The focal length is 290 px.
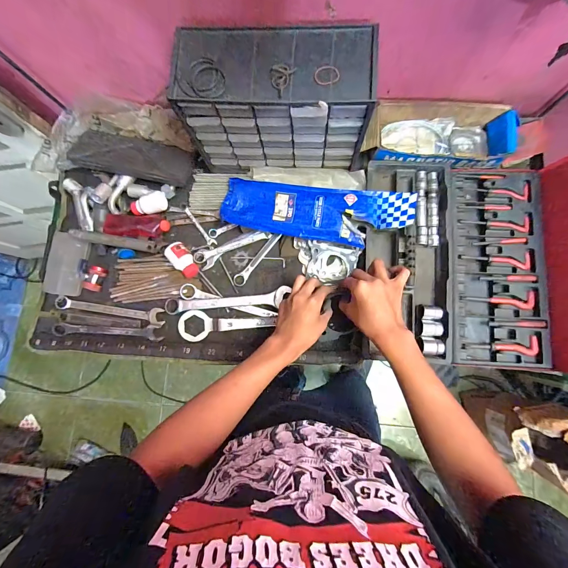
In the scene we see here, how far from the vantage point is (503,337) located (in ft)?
1.735

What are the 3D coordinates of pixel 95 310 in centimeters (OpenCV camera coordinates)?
(-37.6, 5.2, 57.5)

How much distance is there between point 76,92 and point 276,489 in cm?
76.0

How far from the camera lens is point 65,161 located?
0.613 m

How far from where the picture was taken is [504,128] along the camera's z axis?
1.775ft

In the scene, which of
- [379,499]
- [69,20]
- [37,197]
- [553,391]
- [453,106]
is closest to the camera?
[379,499]

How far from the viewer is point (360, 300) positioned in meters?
0.449

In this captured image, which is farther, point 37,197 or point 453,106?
point 37,197

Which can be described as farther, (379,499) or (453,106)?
(453,106)

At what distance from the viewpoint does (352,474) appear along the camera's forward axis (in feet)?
0.901

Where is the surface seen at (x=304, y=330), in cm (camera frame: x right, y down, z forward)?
(3.3, 7.5, 46.6)

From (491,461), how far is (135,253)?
25.69 inches

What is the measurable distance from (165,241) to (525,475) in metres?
1.558

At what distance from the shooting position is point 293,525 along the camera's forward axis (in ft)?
0.679

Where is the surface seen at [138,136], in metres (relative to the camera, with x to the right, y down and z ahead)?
(-0.301, -0.306, 0.598)

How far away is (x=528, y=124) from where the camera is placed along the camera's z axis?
0.571 m

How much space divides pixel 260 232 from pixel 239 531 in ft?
1.573

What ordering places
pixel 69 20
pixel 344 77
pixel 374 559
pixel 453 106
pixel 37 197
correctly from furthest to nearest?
pixel 37 197
pixel 453 106
pixel 69 20
pixel 344 77
pixel 374 559

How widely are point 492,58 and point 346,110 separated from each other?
285 millimetres

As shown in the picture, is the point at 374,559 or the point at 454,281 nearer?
the point at 374,559

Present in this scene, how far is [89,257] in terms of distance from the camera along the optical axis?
60.1cm

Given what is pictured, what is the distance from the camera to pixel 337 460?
297 mm

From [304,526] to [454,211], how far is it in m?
0.564
